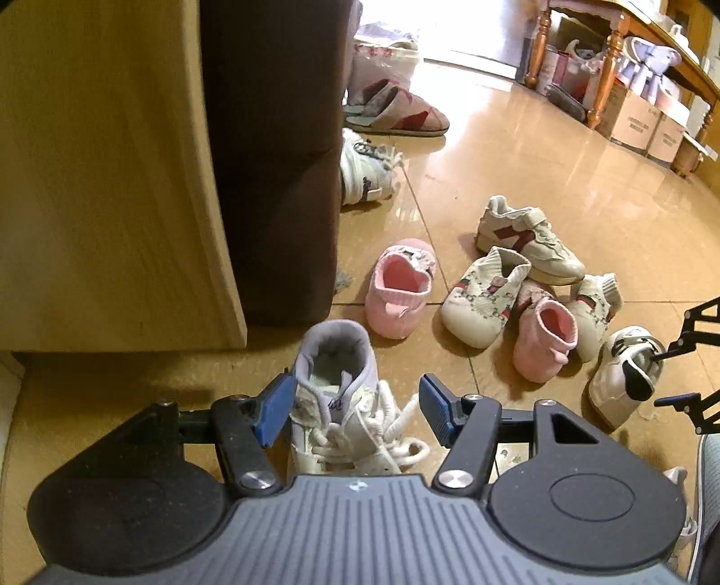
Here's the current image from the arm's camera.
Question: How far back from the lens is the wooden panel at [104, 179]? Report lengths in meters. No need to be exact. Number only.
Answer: 0.11

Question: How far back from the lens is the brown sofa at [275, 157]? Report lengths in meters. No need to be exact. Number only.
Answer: 0.18

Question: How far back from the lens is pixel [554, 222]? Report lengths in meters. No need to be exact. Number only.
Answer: 0.51

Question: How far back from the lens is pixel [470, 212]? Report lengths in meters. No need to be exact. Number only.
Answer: 0.48

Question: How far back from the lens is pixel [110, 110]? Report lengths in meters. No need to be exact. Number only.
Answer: 0.09

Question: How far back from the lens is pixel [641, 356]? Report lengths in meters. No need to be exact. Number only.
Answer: 0.24

